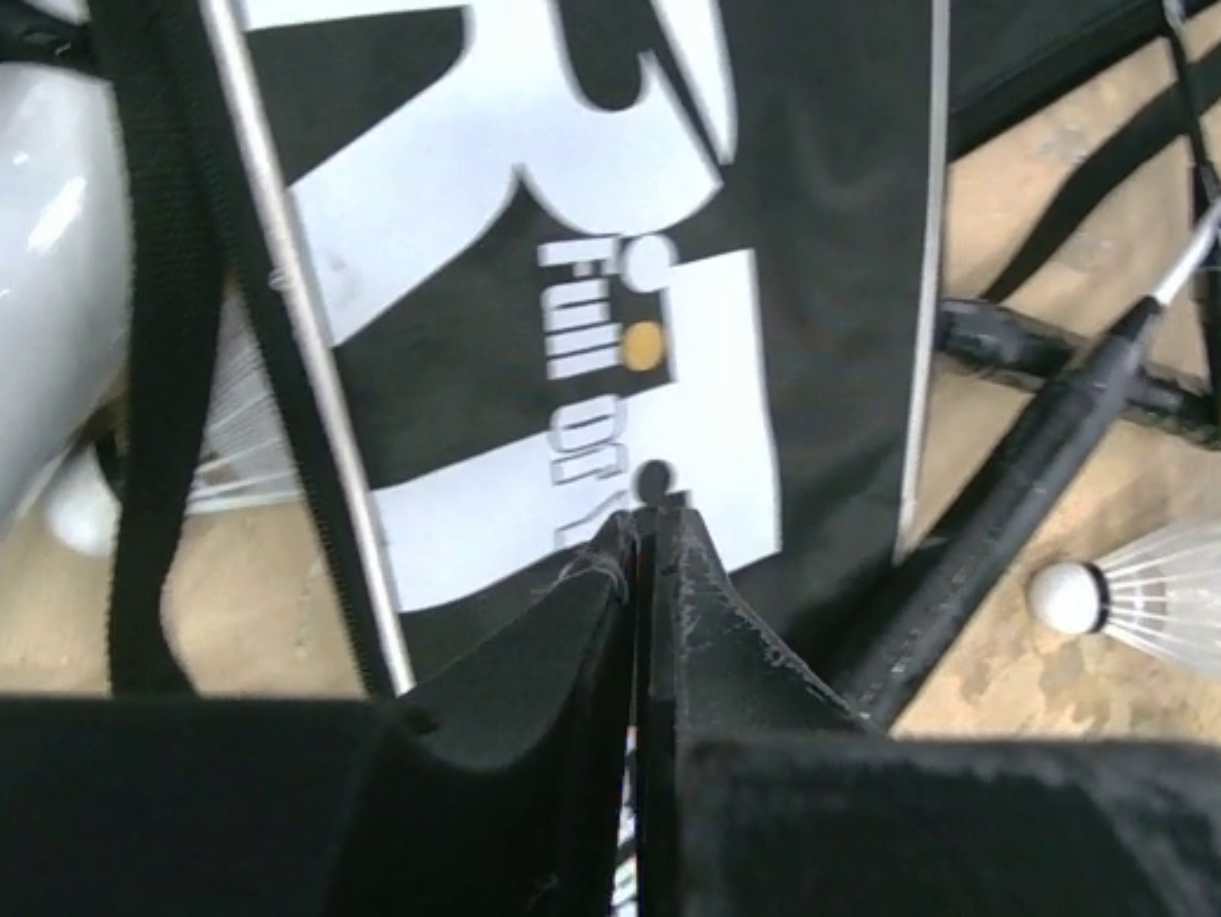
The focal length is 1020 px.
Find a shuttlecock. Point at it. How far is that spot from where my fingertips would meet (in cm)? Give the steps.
Where the fingertips would meet: pixel (662, 532), depth ≈ 14.8 cm
Shuttlecock: pixel (1167, 592), depth ≈ 37.0 cm
Forward = object depth - fingertip depth = 37.0 - 14.8 = 22.2 cm
Right of the fingertips ≈ 17.4 cm
Down from the fingertips ≈ 6.0 cm
Straight-line distance = √(forward² + right² + down²) = √(22.2² + 17.4² + 6.0²) = 28.8 cm
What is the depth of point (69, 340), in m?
0.187
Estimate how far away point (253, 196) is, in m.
0.179
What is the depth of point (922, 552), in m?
0.283
